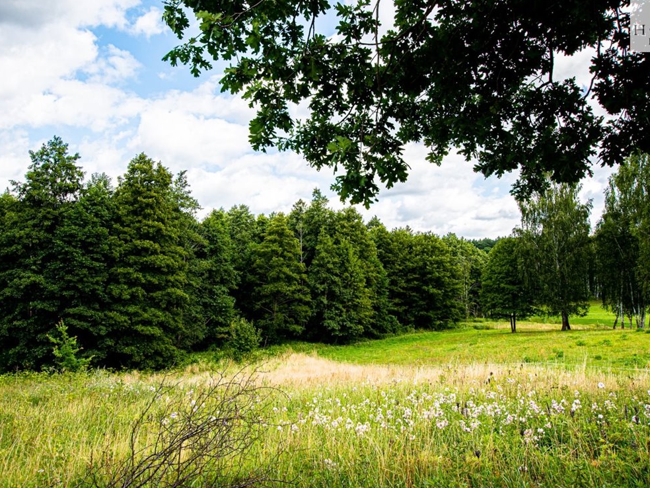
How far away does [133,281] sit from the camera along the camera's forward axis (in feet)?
76.7

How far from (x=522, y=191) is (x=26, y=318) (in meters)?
26.5

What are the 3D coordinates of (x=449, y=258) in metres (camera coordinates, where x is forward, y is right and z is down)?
(47.40, 16.27, 1.94)

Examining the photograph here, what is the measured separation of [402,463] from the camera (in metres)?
3.79

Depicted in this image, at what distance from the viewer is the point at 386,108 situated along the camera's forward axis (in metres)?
4.49

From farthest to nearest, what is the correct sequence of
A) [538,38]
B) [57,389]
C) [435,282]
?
[435,282] → [57,389] → [538,38]

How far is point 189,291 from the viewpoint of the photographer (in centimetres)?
2838

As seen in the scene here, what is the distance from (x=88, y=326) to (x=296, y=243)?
19283 millimetres

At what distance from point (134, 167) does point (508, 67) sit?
25798 millimetres

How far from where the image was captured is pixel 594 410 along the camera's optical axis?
5.43m

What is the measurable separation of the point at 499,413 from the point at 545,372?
4.50m

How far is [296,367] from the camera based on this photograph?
1925 cm

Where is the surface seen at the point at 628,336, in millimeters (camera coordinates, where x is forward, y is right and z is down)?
(19773, 16437, 4991)

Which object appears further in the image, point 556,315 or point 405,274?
point 405,274

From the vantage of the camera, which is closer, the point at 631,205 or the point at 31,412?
the point at 31,412

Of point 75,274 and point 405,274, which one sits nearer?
point 75,274

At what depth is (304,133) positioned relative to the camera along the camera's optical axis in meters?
4.16

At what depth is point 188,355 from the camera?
90.7 feet

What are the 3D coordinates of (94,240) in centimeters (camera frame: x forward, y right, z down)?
(2249, -1449, -23)

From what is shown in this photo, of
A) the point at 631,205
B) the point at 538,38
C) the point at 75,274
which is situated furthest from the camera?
the point at 631,205

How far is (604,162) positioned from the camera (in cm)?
436

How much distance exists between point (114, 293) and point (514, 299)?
116 feet

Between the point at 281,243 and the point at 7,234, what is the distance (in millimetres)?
20769
